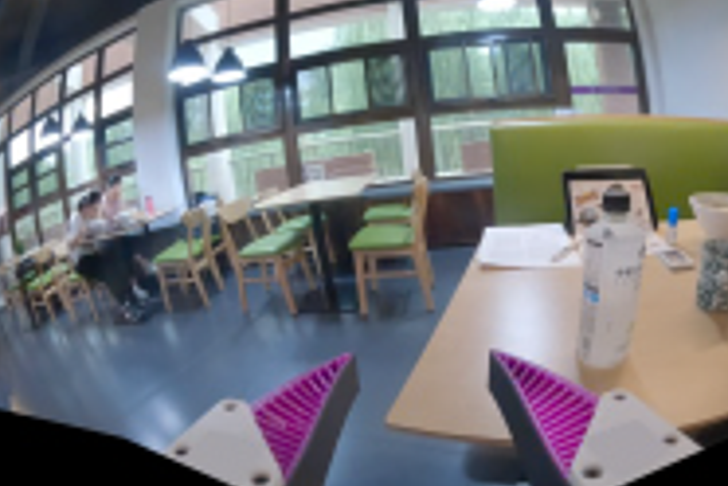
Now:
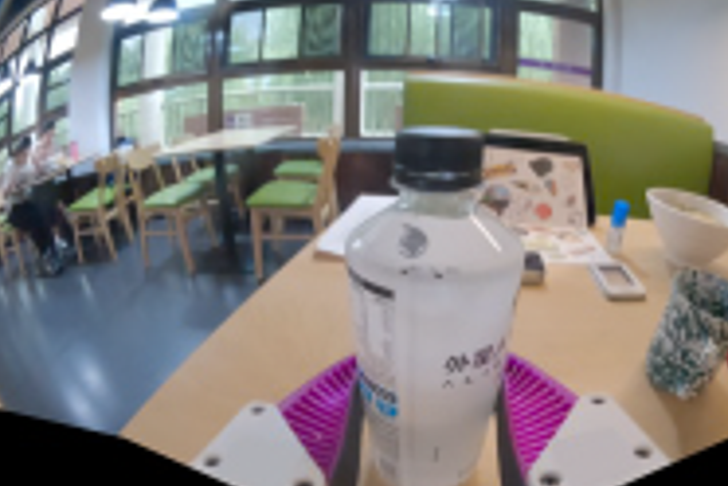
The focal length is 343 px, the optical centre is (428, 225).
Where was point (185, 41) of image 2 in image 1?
[255, 99]
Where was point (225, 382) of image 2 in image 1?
[468, 337]
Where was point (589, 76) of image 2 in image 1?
[635, 94]
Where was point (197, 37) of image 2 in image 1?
[265, 94]
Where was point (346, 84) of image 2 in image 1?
[417, 130]
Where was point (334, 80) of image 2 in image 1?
[401, 127]
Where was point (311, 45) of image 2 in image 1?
[379, 96]
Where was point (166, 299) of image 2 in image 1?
[273, 338]
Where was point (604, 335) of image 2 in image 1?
[670, 288]
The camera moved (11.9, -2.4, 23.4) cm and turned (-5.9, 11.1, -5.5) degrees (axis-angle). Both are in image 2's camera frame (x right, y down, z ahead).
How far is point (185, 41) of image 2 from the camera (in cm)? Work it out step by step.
Match in image 1: (255, 99)
Lens distortion: too large to triangulate
Estimated depth ~ 222.1 cm
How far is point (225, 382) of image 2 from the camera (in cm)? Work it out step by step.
Match in image 1: (468, 337)
Lens distortion: too large to triangulate
Estimated depth ~ 21.8 cm
